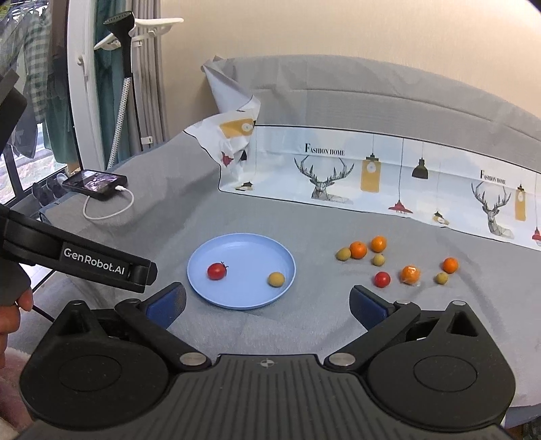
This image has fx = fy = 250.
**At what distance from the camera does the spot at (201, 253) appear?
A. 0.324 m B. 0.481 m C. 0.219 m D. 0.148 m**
B

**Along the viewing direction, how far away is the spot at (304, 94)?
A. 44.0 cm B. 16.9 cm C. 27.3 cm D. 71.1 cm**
D

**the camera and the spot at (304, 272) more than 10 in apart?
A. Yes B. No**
A

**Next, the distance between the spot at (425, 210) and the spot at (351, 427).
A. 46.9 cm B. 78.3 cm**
B

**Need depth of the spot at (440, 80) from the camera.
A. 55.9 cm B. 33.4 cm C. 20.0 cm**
A

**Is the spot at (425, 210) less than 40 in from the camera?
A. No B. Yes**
B

